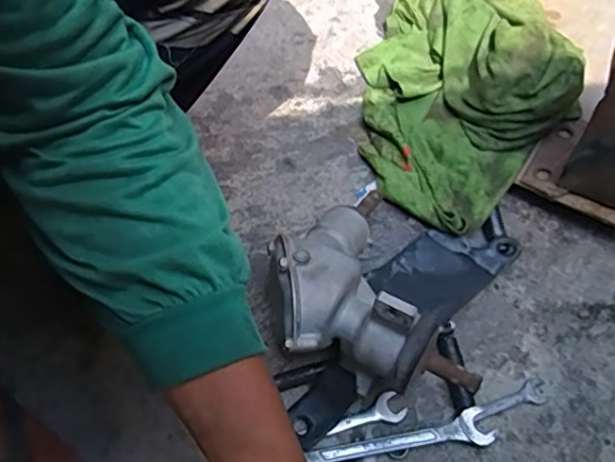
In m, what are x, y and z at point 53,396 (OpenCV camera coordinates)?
(-0.242, 0.157, 0.522)

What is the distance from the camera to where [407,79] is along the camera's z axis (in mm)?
701

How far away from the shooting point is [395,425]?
0.53 meters

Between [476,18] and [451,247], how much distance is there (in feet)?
0.88

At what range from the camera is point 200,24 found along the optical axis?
1.192 ft

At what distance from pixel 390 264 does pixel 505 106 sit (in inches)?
8.09

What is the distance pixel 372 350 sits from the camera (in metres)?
0.44

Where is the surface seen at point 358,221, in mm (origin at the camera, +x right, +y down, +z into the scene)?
(46, -8, 547)

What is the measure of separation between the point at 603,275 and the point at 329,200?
294 mm

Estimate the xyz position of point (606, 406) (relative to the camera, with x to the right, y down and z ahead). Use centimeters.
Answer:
(26.9, 16.1, 53.8)

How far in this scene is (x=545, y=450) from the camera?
527 mm

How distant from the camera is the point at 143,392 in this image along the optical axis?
530 millimetres

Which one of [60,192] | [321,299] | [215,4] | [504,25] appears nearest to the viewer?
[60,192]

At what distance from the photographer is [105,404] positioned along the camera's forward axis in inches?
20.59

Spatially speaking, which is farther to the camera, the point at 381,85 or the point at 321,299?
the point at 381,85

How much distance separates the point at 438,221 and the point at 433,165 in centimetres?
7.5

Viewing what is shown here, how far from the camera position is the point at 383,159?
64.8 centimetres

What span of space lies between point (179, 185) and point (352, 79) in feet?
1.50

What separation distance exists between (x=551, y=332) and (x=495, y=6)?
36.5 cm

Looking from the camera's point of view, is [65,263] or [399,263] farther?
[399,263]

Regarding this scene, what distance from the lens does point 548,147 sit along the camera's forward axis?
2.163ft

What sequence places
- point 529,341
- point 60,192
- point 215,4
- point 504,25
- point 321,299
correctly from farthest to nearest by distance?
1. point 504,25
2. point 529,341
3. point 321,299
4. point 215,4
5. point 60,192
